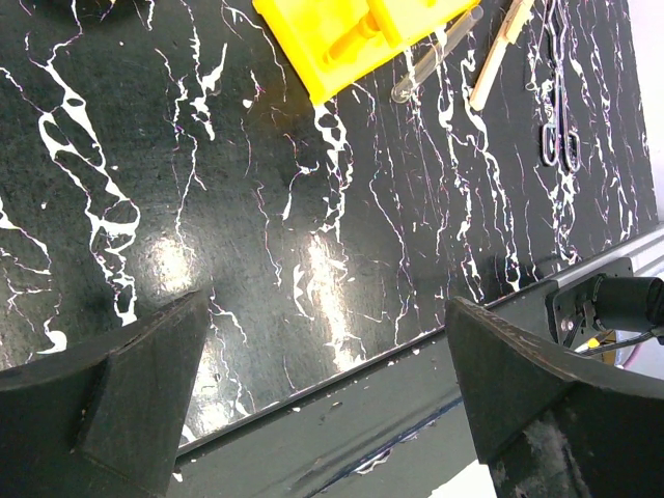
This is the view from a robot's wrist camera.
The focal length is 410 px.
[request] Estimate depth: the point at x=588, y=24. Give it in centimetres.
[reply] 51.7cm
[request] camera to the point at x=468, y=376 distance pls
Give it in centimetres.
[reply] 12.6cm
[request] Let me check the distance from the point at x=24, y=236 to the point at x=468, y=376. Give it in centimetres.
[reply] 21.3cm
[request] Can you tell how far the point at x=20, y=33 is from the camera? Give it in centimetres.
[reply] 20.0cm
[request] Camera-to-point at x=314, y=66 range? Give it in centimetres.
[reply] 27.0cm
